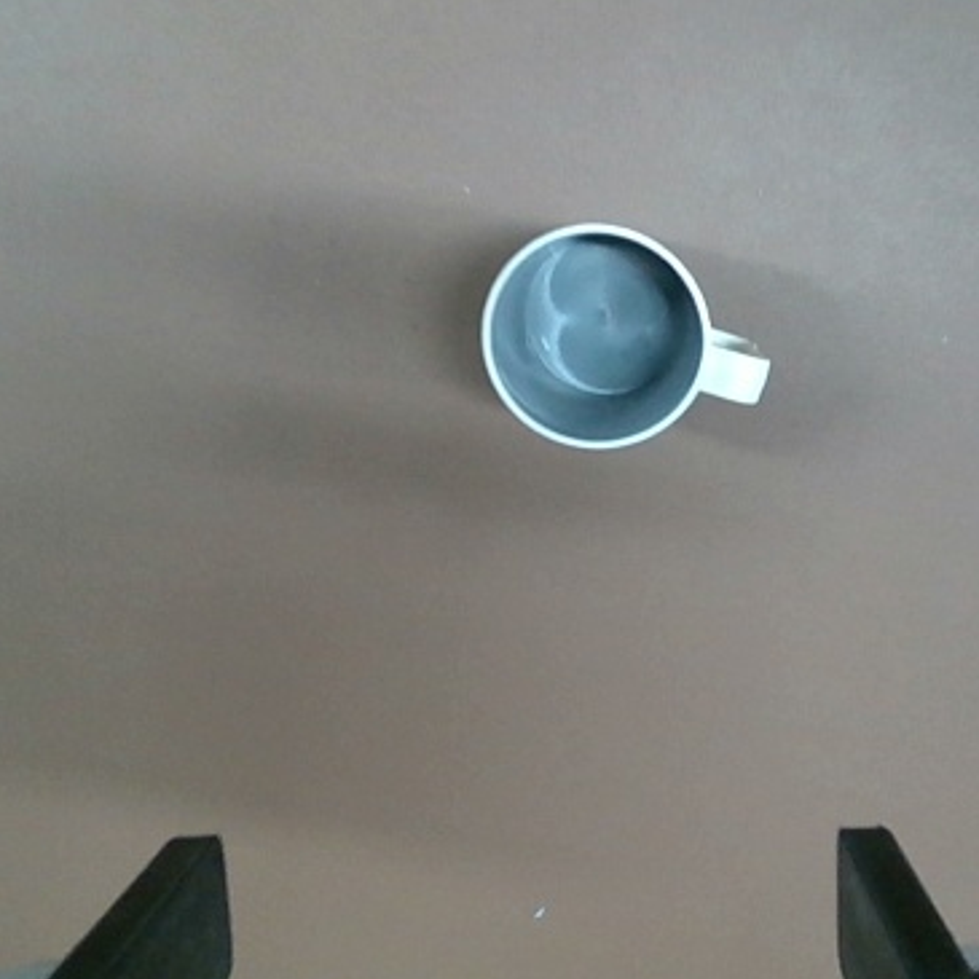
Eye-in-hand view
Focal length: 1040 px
Which way should you move, and how far in each direction, so you point directly at the cup seen at (599,331) in centimetres? No need to be exact. Digits only. Positive means right and up.
(+1, +9)
